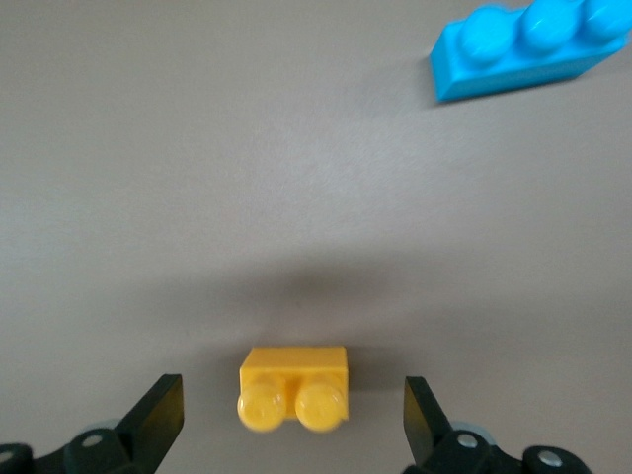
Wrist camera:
If you scanned the image starting at its left edge, which would you reach last, the blue brick @ 499,49 or the orange-yellow two-stud plastic brick @ 288,382? the blue brick
If I flick the blue brick @ 499,49 sideways toward whichever left-or-right border of the image is farthest, does it go left or right? left
Going from the top of the image toward the bottom, which do you get to later: the orange-yellow two-stud plastic brick @ 288,382 or the blue brick @ 499,49? the orange-yellow two-stud plastic brick
